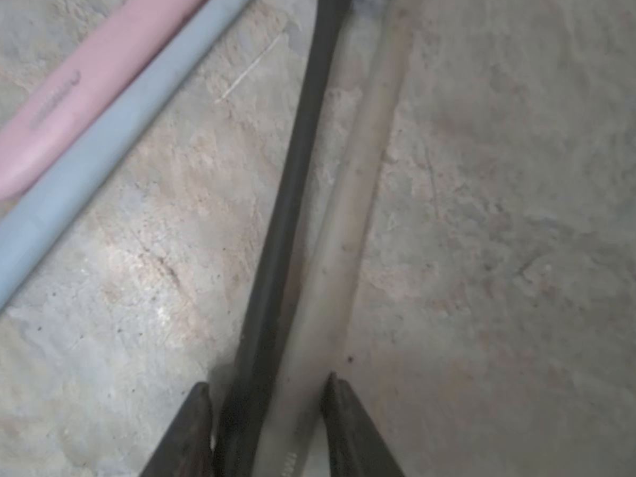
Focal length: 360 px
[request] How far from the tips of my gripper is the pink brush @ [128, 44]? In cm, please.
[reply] About 9.4 cm
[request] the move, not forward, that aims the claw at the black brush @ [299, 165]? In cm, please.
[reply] Right by 0.7 cm; up by 5.3 cm
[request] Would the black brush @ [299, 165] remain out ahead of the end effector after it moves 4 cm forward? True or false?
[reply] False
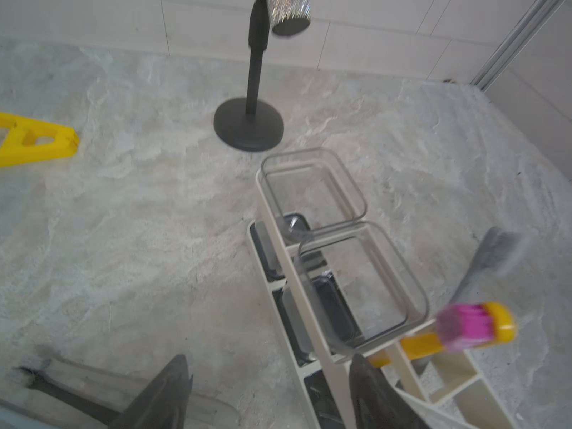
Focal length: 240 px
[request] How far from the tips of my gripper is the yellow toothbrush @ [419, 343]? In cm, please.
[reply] About 9.5 cm
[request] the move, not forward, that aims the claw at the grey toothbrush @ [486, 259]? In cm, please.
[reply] Right by 11.5 cm; up by 1.6 cm
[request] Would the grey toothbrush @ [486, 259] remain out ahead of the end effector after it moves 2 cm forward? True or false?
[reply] True
